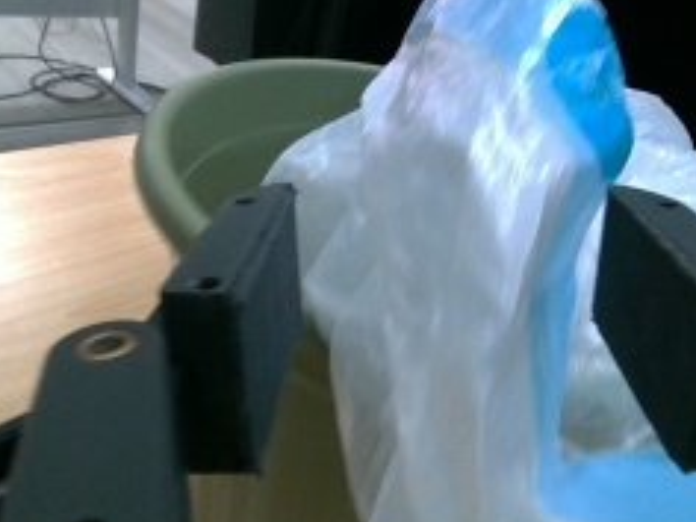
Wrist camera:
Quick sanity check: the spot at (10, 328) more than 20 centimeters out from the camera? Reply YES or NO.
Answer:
YES
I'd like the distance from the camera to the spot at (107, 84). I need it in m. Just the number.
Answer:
2.152
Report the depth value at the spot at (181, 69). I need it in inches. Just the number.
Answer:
96.2
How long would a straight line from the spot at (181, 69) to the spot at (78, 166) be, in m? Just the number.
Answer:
2.026
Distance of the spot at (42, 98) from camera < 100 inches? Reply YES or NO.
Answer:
YES
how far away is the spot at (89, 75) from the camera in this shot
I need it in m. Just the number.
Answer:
2.170
